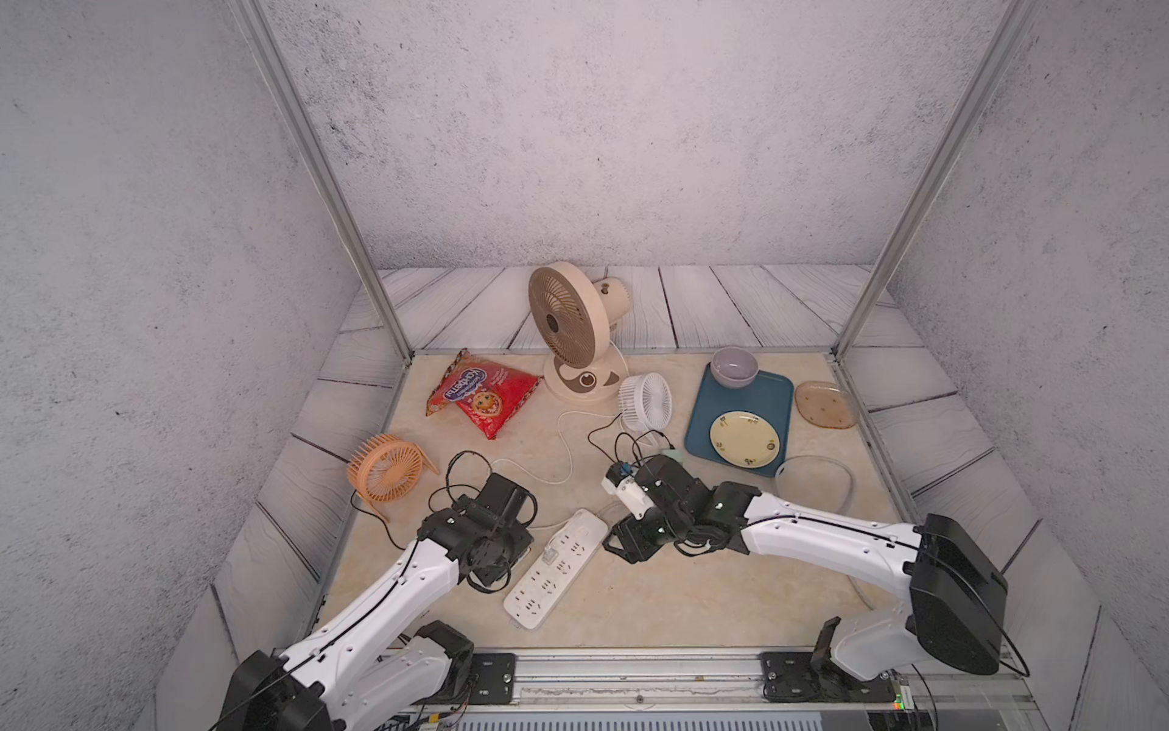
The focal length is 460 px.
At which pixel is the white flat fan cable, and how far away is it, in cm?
(564, 483), 98.1 cm
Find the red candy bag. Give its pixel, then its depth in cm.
(490, 393), 106.3 cm
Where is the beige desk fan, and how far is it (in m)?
(575, 314), 0.926 m
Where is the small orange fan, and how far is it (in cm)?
(384, 468), 89.5 cm
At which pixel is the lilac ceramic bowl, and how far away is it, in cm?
(732, 368), 115.3 cm
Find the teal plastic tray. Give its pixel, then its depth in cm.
(769, 395), 114.0 cm
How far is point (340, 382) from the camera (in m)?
0.968
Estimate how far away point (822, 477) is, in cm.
98.8
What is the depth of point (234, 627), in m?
0.684
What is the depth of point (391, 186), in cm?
93.5
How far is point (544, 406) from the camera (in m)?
1.122
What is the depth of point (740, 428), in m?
1.050
